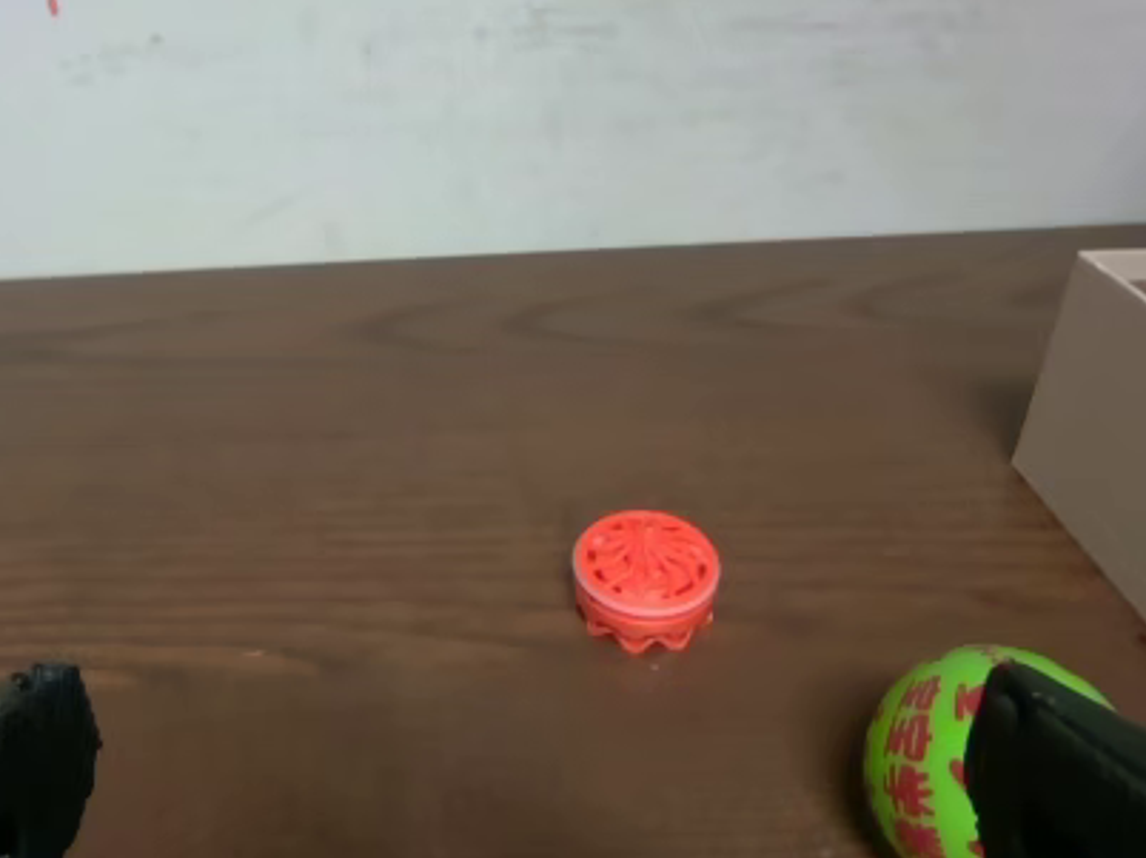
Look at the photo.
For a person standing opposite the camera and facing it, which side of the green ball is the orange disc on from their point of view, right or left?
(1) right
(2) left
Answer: (1) right
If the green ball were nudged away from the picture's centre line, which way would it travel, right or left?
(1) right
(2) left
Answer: (1) right
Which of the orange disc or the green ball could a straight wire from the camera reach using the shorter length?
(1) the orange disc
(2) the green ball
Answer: (2) the green ball
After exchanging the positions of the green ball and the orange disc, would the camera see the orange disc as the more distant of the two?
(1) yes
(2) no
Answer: (2) no
